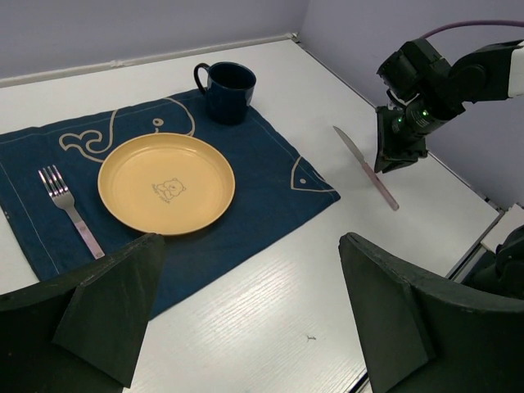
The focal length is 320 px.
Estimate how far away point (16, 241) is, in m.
0.397
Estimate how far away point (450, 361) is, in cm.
6.4
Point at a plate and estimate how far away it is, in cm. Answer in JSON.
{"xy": [166, 182], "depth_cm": 50.1}
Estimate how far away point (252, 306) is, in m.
0.423
